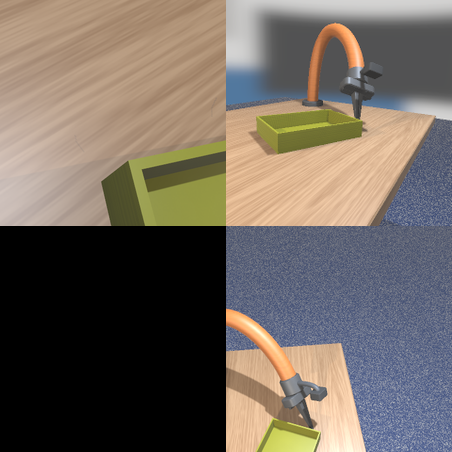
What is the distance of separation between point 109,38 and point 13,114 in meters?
0.065

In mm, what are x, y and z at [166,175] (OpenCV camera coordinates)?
(25, 29, 156)

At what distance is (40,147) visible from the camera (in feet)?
0.488

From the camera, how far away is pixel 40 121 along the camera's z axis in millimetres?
153

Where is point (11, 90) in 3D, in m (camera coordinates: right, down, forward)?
(-0.046, -0.010, 0.155)

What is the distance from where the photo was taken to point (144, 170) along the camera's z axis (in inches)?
4.65

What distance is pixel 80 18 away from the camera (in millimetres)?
179

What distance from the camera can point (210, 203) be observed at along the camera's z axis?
0.513ft

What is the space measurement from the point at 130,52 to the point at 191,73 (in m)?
0.036

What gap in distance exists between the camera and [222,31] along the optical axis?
0.202 metres

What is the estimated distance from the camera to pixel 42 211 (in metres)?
0.140

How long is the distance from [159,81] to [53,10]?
0.218ft

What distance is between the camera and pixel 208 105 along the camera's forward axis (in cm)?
18.0

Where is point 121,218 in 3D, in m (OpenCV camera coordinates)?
(0.003, 0.041, 0.129)

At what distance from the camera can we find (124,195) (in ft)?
0.399
